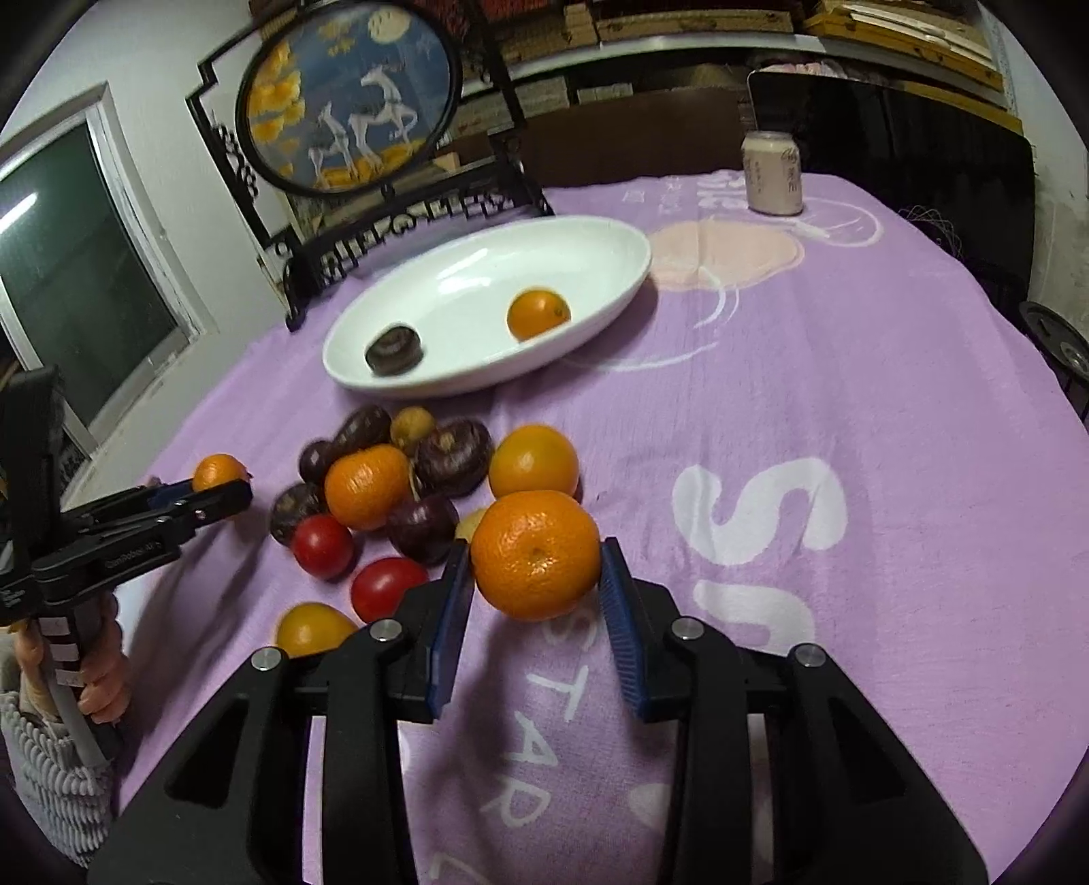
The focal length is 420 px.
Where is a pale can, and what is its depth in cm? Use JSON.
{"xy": [773, 161], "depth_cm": 29.6}
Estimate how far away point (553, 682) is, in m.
0.122
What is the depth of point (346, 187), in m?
0.438
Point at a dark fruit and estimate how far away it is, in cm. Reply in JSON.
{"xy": [395, 351], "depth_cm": 26.1}
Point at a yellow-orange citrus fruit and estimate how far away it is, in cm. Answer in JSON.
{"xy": [535, 548], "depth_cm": 10.7}
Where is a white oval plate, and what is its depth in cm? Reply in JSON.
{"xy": [455, 293], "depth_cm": 36.0}
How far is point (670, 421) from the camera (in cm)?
18.8
